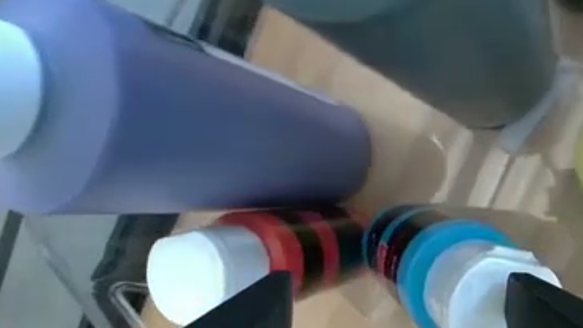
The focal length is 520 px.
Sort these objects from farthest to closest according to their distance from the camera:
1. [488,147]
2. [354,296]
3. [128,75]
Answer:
[354,296], [488,147], [128,75]

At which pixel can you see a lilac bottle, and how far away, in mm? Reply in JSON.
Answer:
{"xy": [155, 102], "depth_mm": 113}

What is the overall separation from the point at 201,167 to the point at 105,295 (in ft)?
0.578

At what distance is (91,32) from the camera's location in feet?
0.345

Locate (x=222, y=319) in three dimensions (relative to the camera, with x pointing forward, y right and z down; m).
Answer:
(0.080, -0.011, 0.024)

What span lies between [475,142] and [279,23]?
109mm

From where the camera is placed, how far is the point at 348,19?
0.085 m

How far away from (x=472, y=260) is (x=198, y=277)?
7.0 cm

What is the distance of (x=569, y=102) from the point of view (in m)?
0.185

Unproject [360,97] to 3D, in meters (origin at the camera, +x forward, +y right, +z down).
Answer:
(0.228, 0.031, -0.029)

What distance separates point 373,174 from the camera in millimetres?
223

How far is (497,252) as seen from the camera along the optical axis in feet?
0.376

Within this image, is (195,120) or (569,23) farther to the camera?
(569,23)

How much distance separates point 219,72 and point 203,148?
21mm

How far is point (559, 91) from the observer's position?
0.612ft

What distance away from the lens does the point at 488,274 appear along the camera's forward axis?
10.9cm

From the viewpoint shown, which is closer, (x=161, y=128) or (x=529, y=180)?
(x=161, y=128)

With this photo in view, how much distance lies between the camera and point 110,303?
27.7 cm
